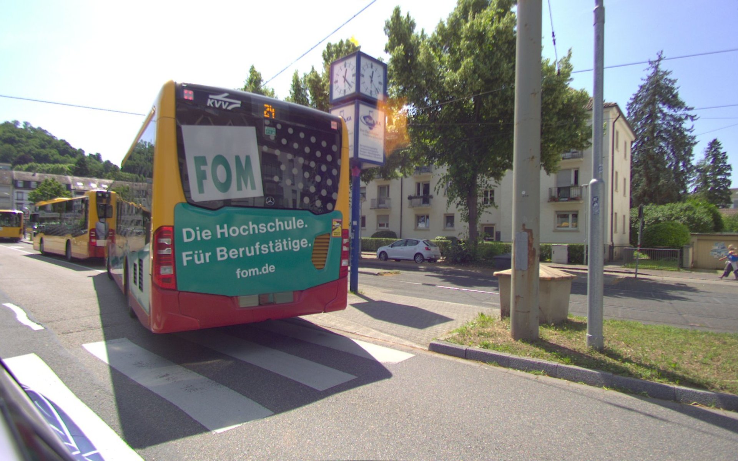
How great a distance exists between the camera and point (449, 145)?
19.0 m

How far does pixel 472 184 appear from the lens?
19.3 m

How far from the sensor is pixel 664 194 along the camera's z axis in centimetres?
3738

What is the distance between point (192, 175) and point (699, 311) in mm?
10791

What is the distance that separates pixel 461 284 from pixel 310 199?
859cm

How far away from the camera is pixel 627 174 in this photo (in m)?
31.9

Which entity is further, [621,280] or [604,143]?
[621,280]

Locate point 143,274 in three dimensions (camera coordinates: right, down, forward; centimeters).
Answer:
(-253, 51, 441)

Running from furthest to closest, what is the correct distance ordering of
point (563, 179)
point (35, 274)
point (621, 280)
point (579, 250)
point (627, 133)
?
point (627, 133) > point (563, 179) > point (579, 250) > point (621, 280) > point (35, 274)

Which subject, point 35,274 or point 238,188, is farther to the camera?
point 35,274

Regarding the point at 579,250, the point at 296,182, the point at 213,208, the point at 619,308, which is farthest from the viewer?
the point at 579,250

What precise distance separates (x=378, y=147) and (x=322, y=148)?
413 cm

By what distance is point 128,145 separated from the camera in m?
6.65

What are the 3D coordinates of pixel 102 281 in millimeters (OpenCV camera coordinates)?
(-7306, 1413, 10725)

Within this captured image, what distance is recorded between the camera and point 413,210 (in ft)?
116

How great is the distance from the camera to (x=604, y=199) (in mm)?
4429

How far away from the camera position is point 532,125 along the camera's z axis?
483 cm

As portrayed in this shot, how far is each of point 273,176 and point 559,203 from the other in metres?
27.2

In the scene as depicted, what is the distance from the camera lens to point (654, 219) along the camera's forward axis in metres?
33.4

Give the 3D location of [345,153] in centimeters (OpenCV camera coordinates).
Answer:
(-25, -102, 534)

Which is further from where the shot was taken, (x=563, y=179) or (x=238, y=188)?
(x=563, y=179)

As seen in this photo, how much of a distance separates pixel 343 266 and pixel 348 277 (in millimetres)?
164

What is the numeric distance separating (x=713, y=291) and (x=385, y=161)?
38.5ft
